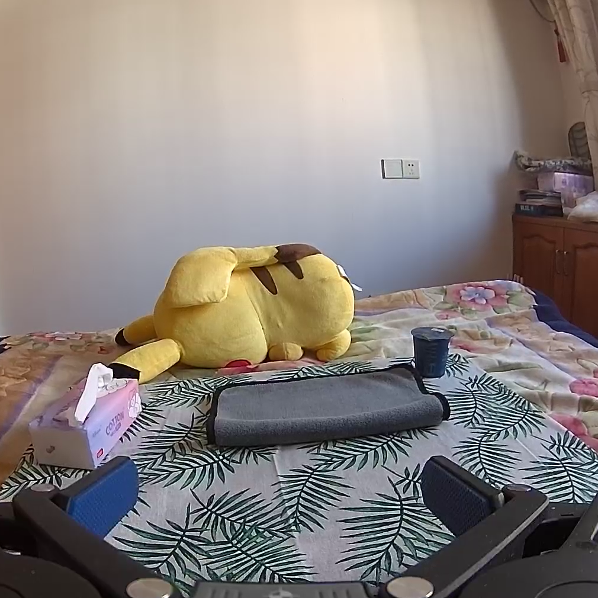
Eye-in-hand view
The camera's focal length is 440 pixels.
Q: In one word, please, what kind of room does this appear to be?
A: Bedroom
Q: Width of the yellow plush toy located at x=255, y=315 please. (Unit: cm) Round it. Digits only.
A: 22
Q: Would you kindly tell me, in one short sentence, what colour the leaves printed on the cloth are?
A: The printed leaves are dark green.
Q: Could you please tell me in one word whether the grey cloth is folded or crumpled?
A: Folded
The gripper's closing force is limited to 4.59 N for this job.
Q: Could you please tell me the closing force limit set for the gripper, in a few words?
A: It is 4.59 N.
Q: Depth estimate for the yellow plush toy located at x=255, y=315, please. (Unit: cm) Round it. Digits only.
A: 80
